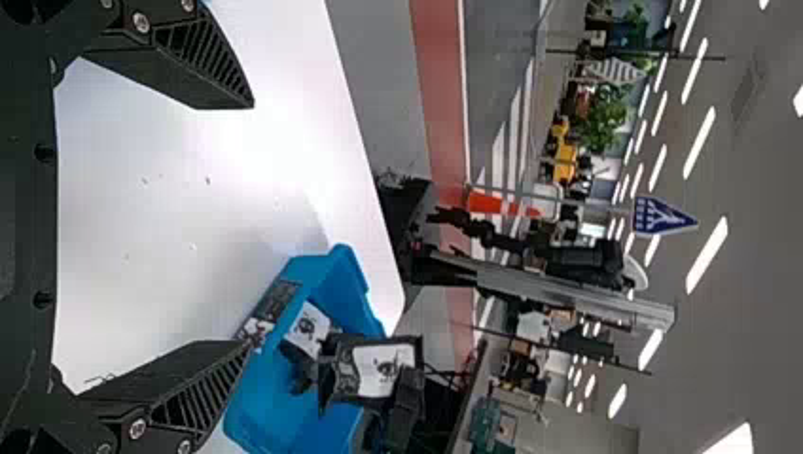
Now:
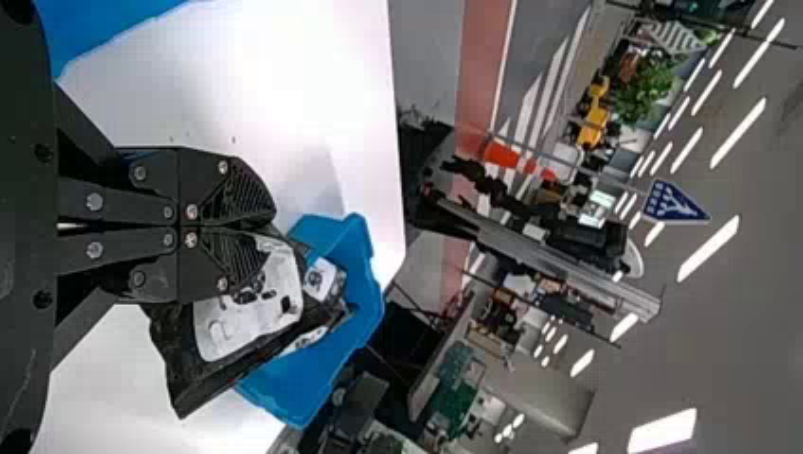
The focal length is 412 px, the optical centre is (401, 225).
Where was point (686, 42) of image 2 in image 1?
[628, 73]
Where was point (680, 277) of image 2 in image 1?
[689, 288]
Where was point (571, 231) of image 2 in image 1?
[566, 256]
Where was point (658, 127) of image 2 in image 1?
[625, 153]
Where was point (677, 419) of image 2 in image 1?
[736, 438]
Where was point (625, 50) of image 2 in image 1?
[576, 90]
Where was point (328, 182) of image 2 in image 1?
[310, 223]
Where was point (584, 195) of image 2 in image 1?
[573, 230]
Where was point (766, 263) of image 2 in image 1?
[766, 256]
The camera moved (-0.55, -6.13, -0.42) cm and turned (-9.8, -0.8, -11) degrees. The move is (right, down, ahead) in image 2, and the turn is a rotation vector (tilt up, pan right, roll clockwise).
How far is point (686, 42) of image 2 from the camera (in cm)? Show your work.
Same point in image 1: (628, 73)
Lens distortion: small
Corrected for the turn = (628, 73) rotated by (9.8, 0.8, 11) degrees = (687, 38)
Shift in y = 38 - 42 = -4 px, too small to triangulate
Estimated depth ≈ 923.0 cm
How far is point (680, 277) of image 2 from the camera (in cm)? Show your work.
Same point in image 1: (689, 288)
Lens distortion: small
Corrected for the turn = (689, 288) rotated by (9.8, 0.8, 11) degrees = (681, 271)
Shift in y = 271 - 277 = -6 px, too small to triangulate
Estimated depth ≈ 540.6 cm
